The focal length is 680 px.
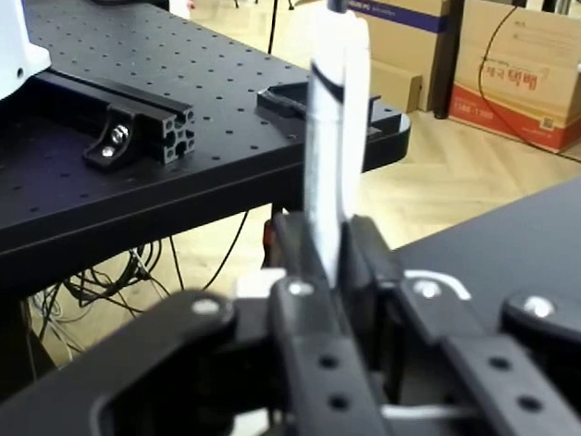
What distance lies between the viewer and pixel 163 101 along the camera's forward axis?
0.430 meters

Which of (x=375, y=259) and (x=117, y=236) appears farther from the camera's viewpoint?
(x=117, y=236)

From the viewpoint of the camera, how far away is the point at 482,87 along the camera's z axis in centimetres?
259.7

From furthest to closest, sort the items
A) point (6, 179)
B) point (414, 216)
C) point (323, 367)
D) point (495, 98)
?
point (495, 98) → point (414, 216) → point (6, 179) → point (323, 367)

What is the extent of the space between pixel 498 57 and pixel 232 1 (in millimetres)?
2281

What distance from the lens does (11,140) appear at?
43.9 centimetres

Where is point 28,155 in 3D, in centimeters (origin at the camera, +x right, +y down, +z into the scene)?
(-17.0, -4.0, 42.1)

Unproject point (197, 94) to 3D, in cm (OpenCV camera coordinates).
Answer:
(-7.4, -9.8, 53.3)

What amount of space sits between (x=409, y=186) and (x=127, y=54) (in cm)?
171.8

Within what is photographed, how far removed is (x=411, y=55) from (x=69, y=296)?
1710 millimetres

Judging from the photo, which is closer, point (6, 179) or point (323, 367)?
point (323, 367)

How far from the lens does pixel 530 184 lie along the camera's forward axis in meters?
2.308

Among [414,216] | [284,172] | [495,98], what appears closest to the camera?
[284,172]

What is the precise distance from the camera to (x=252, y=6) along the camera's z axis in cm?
418.7

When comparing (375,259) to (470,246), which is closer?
(375,259)

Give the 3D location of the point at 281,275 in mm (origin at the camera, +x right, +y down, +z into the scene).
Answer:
(-2, 11, 137)

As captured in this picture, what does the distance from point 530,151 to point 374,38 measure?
0.740m

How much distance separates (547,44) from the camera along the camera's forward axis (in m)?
2.384

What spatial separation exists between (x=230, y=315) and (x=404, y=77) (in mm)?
2694

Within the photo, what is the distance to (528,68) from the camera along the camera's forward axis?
2.458 m

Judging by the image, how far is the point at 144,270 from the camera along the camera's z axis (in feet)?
4.930

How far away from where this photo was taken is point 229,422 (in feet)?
0.418

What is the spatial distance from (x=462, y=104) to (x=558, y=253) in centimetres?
230.6
